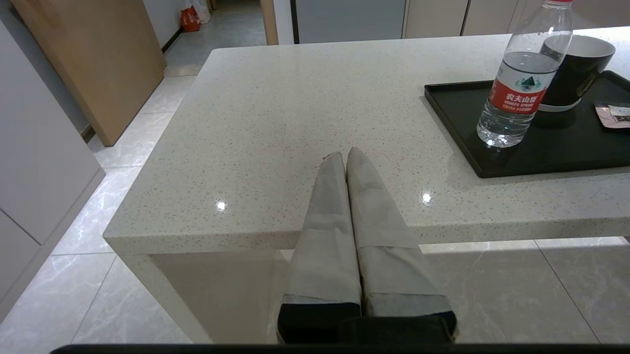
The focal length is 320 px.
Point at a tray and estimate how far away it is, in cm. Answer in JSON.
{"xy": [567, 144], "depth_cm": 46.3}
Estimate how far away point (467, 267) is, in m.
1.107
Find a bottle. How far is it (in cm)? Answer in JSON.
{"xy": [530, 64], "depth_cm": 38.0}
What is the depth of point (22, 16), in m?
1.231
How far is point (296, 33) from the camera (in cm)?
175.9
